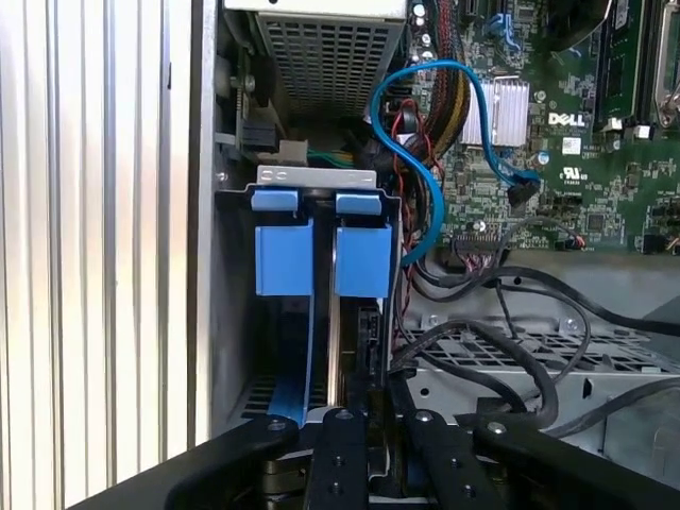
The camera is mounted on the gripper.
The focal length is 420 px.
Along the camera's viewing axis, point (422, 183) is 0.23 m out.
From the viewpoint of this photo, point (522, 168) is 0.30 m away.
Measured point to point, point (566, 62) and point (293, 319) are 0.26 m apart.
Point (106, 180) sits 0.30 m from the camera.
